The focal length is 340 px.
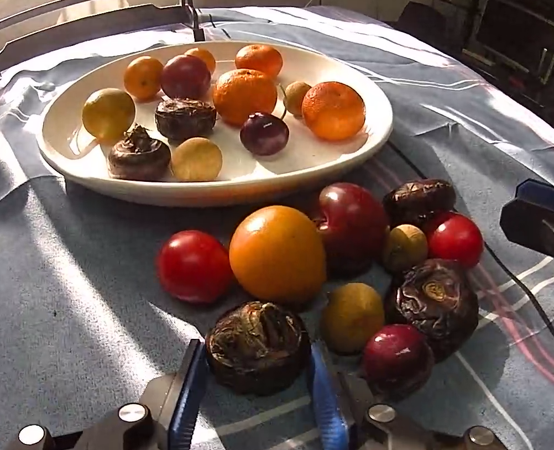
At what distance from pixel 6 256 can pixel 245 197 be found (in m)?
0.138

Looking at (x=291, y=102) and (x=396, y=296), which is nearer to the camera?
(x=396, y=296)

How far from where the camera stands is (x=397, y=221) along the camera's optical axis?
0.539 feet

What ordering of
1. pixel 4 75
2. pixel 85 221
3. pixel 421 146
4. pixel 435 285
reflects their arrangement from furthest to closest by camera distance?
1. pixel 4 75
2. pixel 421 146
3. pixel 85 221
4. pixel 435 285

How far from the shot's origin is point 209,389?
4.44 inches

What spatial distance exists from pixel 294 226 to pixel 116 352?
0.283ft

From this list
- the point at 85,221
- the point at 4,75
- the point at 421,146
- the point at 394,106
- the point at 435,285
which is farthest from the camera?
the point at 4,75

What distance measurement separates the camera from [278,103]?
0.899 ft

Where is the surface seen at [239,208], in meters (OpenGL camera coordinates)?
(-0.020, 0.009, -0.178)

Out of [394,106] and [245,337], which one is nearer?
[245,337]

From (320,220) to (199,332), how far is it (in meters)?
0.069

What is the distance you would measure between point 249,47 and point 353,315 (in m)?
0.266

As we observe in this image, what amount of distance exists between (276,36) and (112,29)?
257mm

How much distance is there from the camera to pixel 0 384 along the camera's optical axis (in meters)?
0.097

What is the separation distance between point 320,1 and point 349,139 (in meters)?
1.225

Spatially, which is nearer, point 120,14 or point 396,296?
point 396,296

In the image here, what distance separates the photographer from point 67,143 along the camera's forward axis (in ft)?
0.648

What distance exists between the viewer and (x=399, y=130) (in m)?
0.268

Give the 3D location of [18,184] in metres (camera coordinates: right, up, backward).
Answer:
(-0.163, 0.031, -0.170)

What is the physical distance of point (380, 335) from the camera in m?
0.111

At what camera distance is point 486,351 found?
12.9 centimetres

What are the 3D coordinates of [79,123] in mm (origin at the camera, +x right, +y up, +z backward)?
(-150, 84, -224)

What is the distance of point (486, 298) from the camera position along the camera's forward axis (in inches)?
5.98
